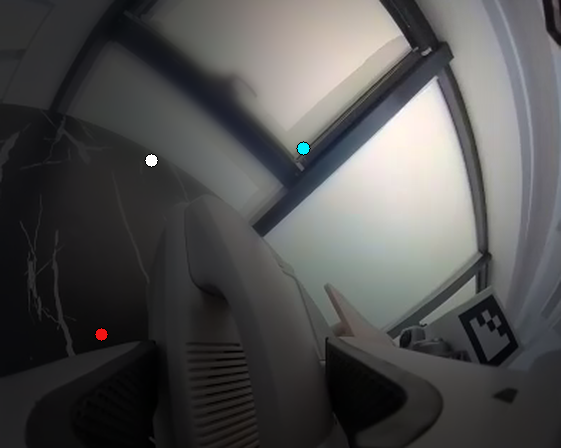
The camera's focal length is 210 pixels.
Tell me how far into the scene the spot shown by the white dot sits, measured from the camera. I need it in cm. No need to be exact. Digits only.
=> 38
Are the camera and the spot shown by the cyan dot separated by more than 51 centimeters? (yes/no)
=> Yes
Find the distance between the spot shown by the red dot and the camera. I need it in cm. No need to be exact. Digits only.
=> 11
